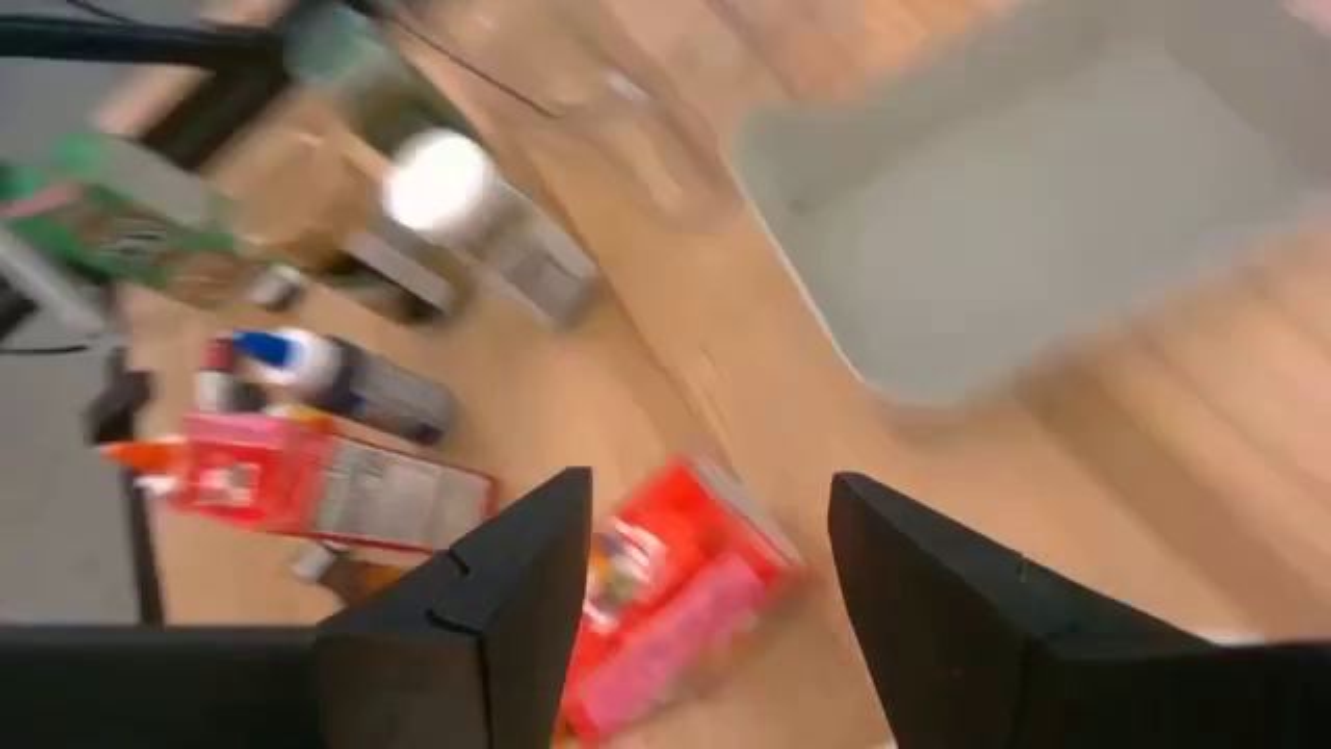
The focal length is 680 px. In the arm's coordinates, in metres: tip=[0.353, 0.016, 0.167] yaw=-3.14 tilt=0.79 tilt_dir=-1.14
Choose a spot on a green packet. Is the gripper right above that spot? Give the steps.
Green packet: at (109, 209)
Going straight down, the gripper lands at: (866, 568)
Offset right in the picture ~ -0.385 m
Offset up in the picture ~ 0.198 m
Picture right, in the arm's axes = (cos(yaw), sin(yaw)) = (cos(-3.14), sin(-3.14)) = (-1.000, -0.002)
Picture up, in the arm's axes = (-sin(yaw), cos(yaw)) = (0.002, -1.000)
Move = offset right * picture right + offset up * picture up = -0.385 * (-1.000, -0.002) + 0.198 * (0.002, -1.000) = (0.385, -0.197) m
Target = tip + move = (0.353, 0.016) + (0.385, -0.197) = (0.738, -0.181) m
Length of the move = sqrt(0.385**2 + (-0.197)**2) = 0.432 m
Lined up (within 0.02 m)? 0.432 >= 0.02, so no
